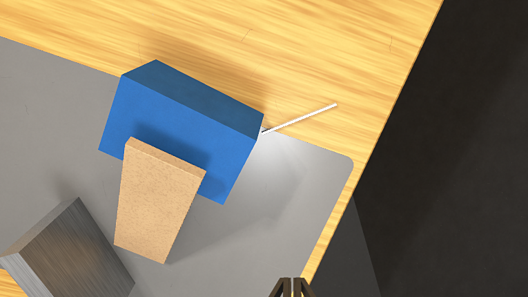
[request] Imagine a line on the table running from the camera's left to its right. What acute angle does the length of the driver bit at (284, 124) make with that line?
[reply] 25 degrees
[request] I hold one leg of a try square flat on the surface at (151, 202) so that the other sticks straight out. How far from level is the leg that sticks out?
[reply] 64 degrees
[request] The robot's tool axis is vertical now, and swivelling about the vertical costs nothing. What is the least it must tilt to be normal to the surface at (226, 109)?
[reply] 90 degrees
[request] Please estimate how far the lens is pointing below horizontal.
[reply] 67 degrees
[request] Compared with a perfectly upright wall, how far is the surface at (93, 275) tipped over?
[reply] 0 degrees
